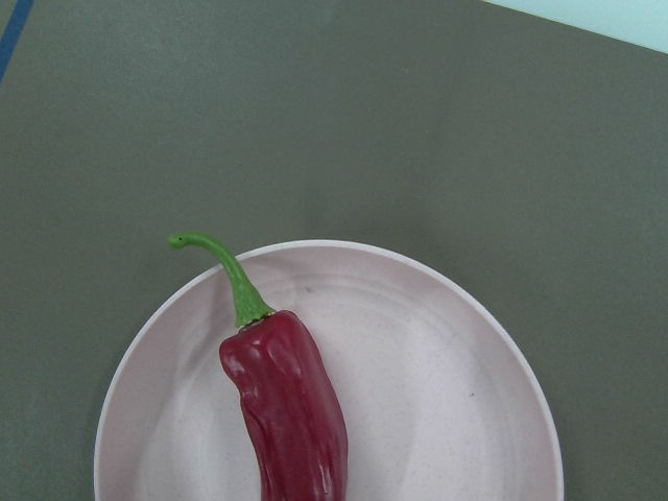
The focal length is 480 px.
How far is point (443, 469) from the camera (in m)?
0.221
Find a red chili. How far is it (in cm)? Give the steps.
Pixel: (272, 360)
Edge pixels: (230, 377), (316, 347)
Span in pixels = sqrt((316 - 230)**2 + (377 - 347)**2) = 91 px
True span ~ 3.9 cm
Distance from the camera = focal length * true span / span in pixels = 480 * 3.9 / 91 = 20.6 cm
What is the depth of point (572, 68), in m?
0.232
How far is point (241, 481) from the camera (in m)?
0.233
